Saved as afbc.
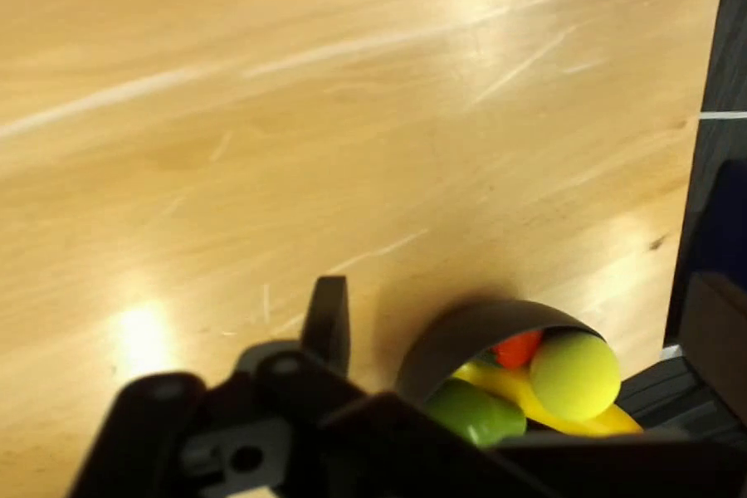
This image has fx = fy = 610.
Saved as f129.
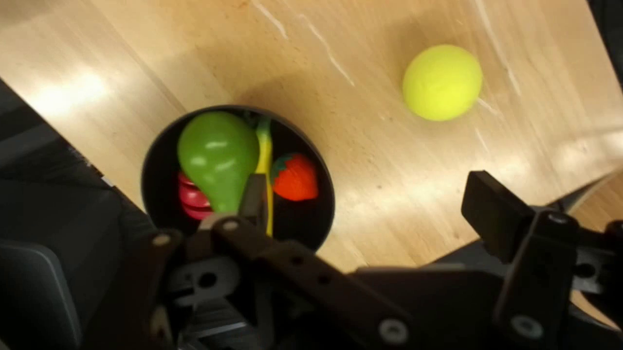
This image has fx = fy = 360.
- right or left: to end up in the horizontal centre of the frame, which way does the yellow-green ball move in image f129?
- Left
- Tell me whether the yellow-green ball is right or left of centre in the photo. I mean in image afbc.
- Right
